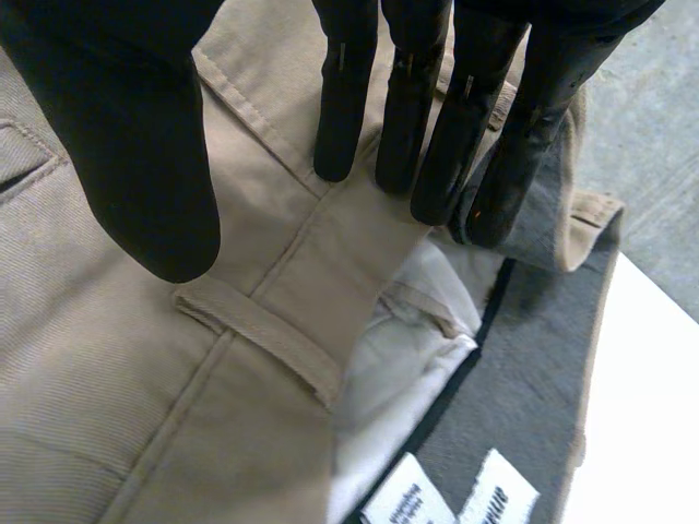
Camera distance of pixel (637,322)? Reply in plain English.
Approximately 393 millimeters.
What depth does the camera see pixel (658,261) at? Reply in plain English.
Its depth is about 490 millimeters.
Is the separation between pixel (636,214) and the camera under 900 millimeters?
Yes
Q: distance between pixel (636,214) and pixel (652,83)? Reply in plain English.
154 millimeters
